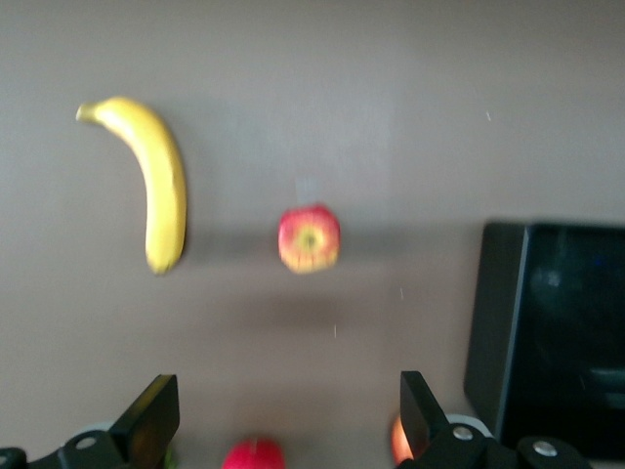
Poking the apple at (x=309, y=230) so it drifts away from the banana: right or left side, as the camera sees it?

Left

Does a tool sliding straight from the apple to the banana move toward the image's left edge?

Yes

